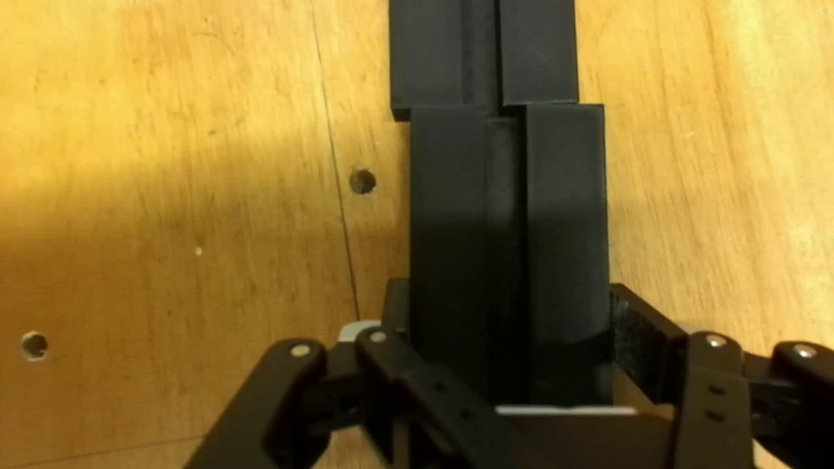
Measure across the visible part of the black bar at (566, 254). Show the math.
Physical span ≈ 2.5 cm
Edges: (528, 255), (607, 253)
Span in pixels = √((607 − 528)² + (255 − 253)²) = 79 px
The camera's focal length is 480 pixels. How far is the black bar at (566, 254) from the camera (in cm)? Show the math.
Distance = focal length × physical span / span in pixels = 480 × 2.5 / 79 = 15.2 cm
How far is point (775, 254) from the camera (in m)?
0.167
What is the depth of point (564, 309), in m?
0.149
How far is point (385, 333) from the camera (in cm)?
12.1
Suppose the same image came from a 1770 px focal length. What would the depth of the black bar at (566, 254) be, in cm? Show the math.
Distance = focal length × physical span / span in pixels = 1770 × 2.5 / 79 = 56.0 cm
